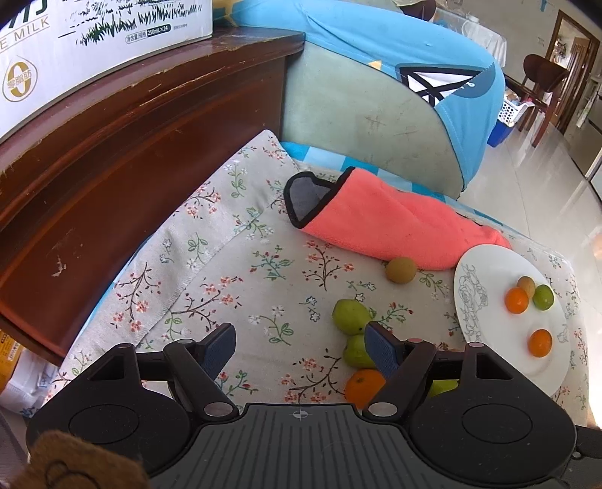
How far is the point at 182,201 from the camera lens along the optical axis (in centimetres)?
27.1

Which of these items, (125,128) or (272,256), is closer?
(125,128)

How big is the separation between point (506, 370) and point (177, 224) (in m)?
0.268

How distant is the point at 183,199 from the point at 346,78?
0.907 ft

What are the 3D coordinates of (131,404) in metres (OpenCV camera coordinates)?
(-0.045, 0.038, 0.057)

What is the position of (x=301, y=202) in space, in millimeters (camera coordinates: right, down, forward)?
(0, -68, 321)

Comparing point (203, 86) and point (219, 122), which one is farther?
point (219, 122)

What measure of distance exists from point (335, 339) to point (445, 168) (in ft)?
1.007

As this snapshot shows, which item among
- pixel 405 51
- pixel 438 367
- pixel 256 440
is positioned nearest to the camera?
pixel 256 440

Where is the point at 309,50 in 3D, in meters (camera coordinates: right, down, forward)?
(0.010, -0.304, 0.324)

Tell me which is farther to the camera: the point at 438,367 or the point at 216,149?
the point at 216,149

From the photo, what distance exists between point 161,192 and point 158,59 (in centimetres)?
12.7

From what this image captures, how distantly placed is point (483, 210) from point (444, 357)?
1072mm

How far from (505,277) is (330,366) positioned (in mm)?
252

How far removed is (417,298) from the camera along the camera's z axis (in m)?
0.265

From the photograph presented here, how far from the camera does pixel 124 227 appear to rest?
21.0 cm

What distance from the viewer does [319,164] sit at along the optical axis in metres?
0.394

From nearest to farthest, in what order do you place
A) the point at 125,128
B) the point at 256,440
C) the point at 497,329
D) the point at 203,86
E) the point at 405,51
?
the point at 256,440 → the point at 125,128 → the point at 203,86 → the point at 497,329 → the point at 405,51

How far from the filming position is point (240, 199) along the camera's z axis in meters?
0.301

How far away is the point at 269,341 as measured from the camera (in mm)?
223

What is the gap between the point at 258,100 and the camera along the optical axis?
1.049ft

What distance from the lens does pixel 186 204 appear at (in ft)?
0.855

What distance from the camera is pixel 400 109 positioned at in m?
0.334
